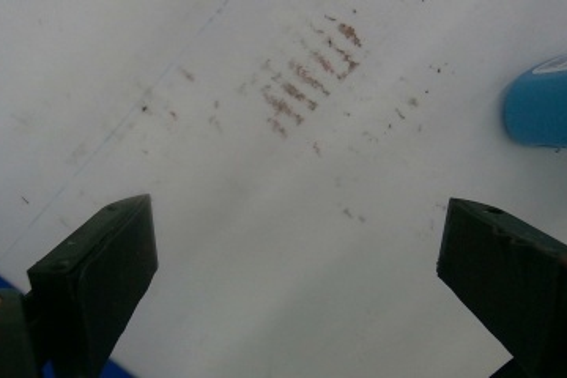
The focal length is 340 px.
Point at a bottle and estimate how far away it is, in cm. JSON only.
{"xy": [550, 98], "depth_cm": 16.7}
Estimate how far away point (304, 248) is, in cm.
21.7
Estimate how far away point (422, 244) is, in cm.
21.9
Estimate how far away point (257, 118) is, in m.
0.202
